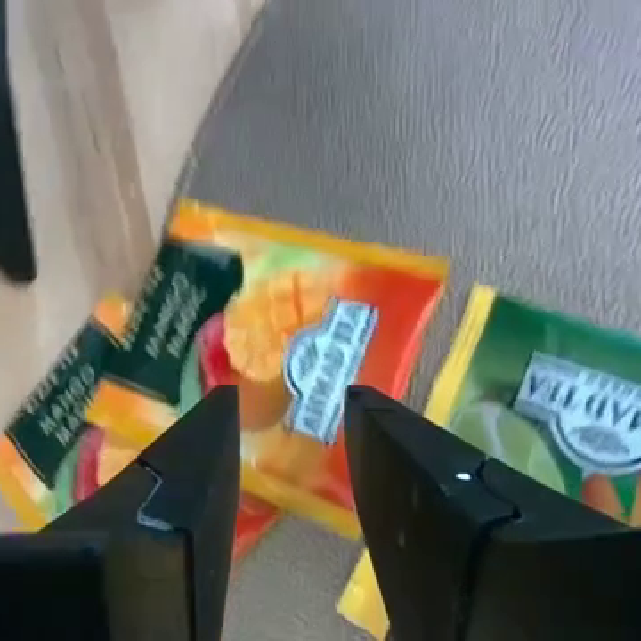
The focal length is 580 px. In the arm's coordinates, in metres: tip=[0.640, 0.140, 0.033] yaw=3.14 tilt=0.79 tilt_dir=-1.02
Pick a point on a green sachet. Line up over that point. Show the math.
Green sachet: at (608, 428)
Where the gripper would land: (339, 429)
Error right in the picture ≈ 0.050 m
Error up in the picture ≈ -0.002 m
Picture right, in the arm's axes = (cos(yaw), sin(yaw)) = (cos(3.14), sin(3.14)) = (-1.000, 0.002)
Picture up, in the arm's axes = (-sin(yaw), cos(yaw)) = (-0.002, -1.000)
Move = error right × picture right + error up × picture up = 0.050 × (-1.000, 0.002) + (-0.002) × (-0.002, -1.000) = (-0.050, 0.002) m
New position = tip + move = (0.640, 0.140) + (-0.050, 0.002) = (0.590, 0.142) m
Distance to move = √((-0.050)² + 0.002²) = 0.050 m
Lined up before moving (within 0.02 m)? 0.050 ≥ 0.02, so no
